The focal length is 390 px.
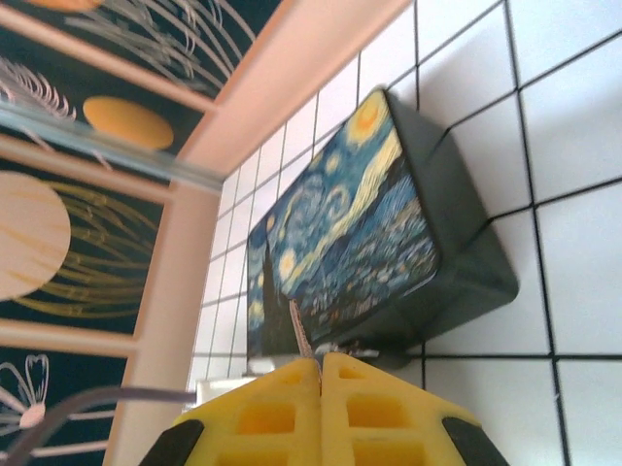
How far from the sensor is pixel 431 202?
0.239 meters

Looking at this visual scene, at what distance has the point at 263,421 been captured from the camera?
7.3 cm

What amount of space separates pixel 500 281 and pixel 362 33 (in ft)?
1.375

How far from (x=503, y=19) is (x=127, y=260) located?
0.797 m

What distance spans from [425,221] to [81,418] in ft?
2.585

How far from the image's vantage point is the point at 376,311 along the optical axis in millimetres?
243

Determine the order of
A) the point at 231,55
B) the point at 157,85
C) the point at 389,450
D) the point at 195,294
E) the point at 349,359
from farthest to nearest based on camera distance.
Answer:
1. the point at 195,294
2. the point at 157,85
3. the point at 231,55
4. the point at 349,359
5. the point at 389,450

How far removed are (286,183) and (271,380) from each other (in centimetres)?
55.0

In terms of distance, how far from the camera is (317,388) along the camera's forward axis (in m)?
0.074

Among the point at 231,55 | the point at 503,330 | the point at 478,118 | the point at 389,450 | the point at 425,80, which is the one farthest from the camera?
the point at 231,55

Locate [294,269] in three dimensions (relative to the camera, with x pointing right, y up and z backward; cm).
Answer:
(-1.4, -2.9, -34.3)

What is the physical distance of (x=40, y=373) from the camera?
27.74 inches

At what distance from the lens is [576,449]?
207 mm

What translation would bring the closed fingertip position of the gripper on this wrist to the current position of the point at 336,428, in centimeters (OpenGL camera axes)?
(0.2, 0.4, 3.2)

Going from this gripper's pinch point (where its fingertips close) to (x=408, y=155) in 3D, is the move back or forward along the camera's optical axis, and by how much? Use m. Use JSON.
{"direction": "forward", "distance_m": 0.165}

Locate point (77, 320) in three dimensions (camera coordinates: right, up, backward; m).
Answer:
(-0.464, -0.167, -0.757)

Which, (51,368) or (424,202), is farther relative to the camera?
(51,368)

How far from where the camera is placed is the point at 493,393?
0.828 feet

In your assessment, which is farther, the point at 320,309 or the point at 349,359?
the point at 320,309

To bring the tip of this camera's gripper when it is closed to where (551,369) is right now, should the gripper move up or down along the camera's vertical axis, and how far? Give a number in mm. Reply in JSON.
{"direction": "down", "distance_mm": 45}

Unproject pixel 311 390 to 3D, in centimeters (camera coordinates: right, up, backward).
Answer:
(0.0, -2.9, -7.3)

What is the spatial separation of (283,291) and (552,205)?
22.2 cm

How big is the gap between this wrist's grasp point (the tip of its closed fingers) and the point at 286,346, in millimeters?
237

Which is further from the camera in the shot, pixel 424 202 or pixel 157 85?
pixel 157 85

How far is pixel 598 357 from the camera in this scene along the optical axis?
210 mm

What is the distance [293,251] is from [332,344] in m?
0.105

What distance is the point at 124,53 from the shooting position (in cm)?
62.1
